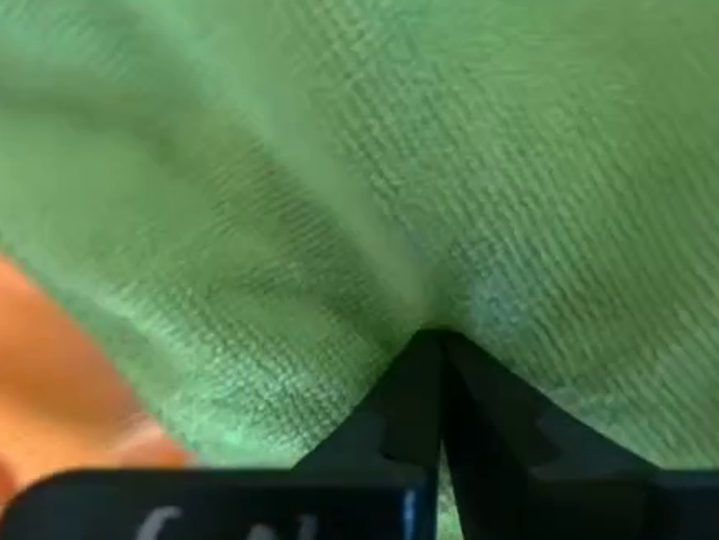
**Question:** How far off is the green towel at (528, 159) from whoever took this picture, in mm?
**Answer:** Estimated at 93 mm.

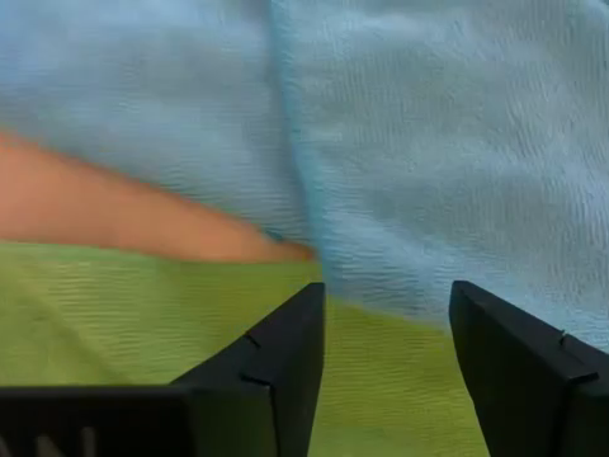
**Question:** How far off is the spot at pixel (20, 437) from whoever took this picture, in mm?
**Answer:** Estimated at 38 mm.

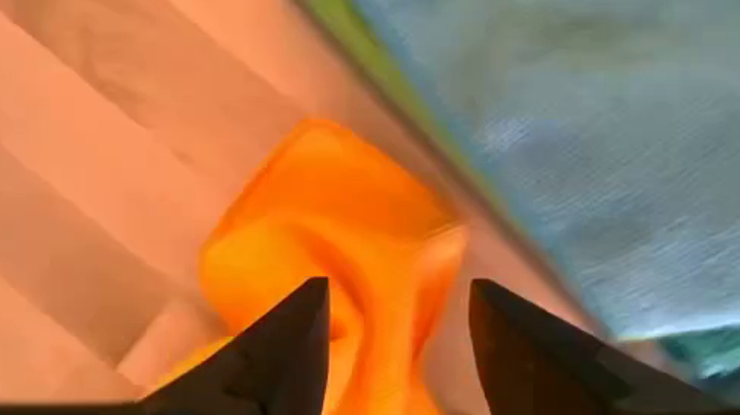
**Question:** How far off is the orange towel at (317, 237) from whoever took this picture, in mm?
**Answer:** Estimated at 189 mm.

